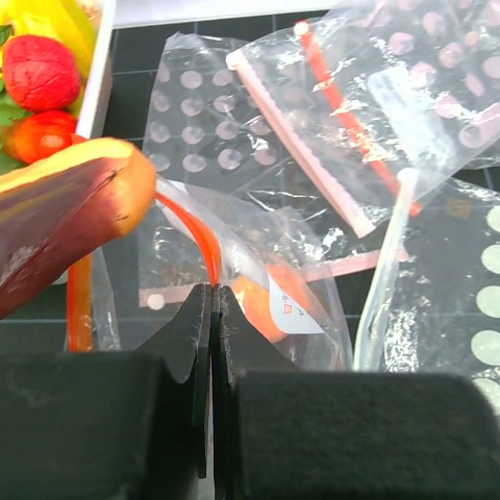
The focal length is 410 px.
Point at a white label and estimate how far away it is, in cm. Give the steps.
Location: (422, 135)
Edges: (385, 70), (434, 159)
Apparent span = sqrt((434 - 385)^2 + (159 - 70)^2) = 102 px
Physical span ≈ 10.5 cm
Distance from the camera = focal length * physical span / apparent span = 410 * 10.5 / 102 = 42.2 cm
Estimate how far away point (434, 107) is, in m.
0.407
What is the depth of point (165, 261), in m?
0.405
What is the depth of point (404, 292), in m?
0.367
